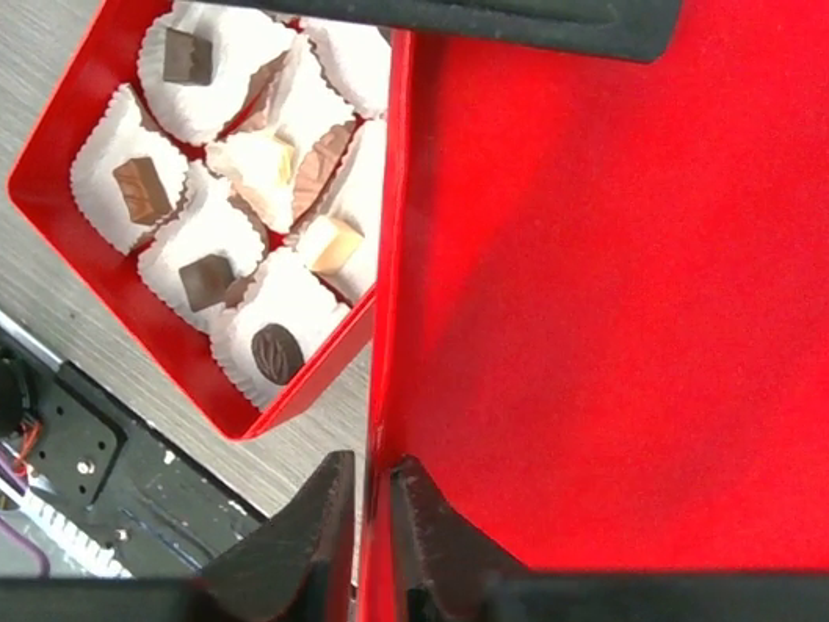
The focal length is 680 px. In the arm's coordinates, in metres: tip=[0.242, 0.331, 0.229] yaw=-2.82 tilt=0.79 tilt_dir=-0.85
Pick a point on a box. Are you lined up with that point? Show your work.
Box: pixel (63, 212)
Going straight down, the gripper lands at: (523, 360)
Error right in the picture: about -0.266 m
Error up in the picture: about 0.079 m
Picture right, in the arm's axes = (cos(yaw), sin(yaw)) = (cos(-2.82), sin(-2.82)) = (-0.949, -0.316)
Picture up, in the arm's axes = (-sin(yaw), cos(yaw)) = (0.316, -0.949)
Move = error right * picture right + error up * picture up = -0.266 * (-0.949, -0.316) + 0.079 * (0.316, -0.949) = (0.277, 0.009) m
Goal = tip + move = (0.242, 0.331) + (0.277, 0.009) = (0.519, 0.340) m
Distance to move = sqrt(0.277^2 + 0.009^2) = 0.277 m
Lined up (within 0.02 m)? 0.277 >= 0.02, so no
